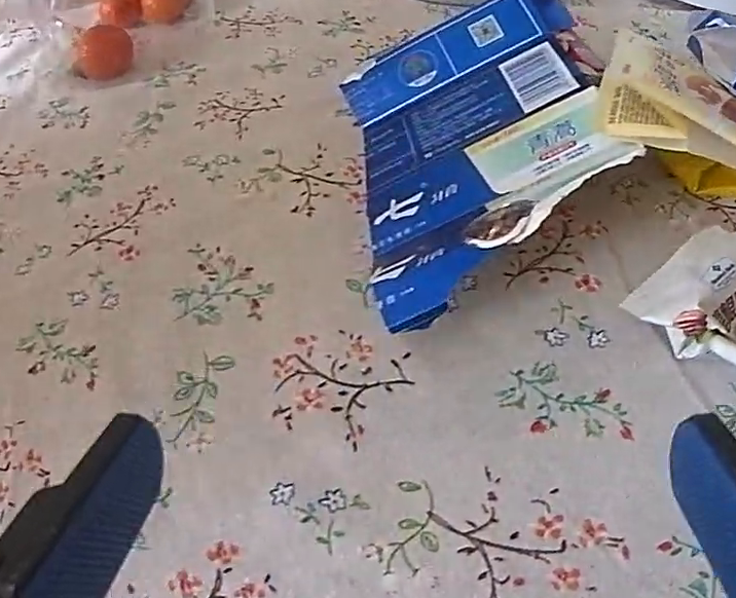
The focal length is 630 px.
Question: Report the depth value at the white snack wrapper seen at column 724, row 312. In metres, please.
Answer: Somewhere near 0.22 metres.

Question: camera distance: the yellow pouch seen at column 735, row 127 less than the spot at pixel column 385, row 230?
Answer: yes

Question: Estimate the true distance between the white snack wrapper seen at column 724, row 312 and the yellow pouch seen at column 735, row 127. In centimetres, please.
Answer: Approximately 8 centimetres.

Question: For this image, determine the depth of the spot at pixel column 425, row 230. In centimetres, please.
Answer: Roughly 28 centimetres from the viewpoint.

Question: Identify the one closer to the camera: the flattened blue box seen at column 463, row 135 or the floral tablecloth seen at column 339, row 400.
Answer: It looks like the floral tablecloth is nearer.

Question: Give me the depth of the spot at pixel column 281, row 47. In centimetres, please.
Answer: Depth: 41 centimetres.

